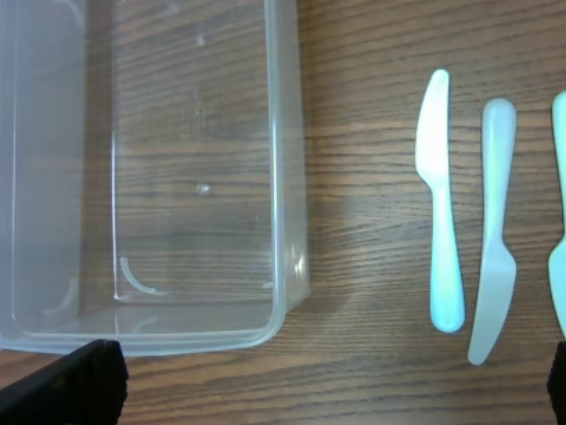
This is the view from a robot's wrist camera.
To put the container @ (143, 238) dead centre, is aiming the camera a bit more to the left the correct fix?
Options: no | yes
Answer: yes
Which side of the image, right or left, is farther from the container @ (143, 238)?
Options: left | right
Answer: right
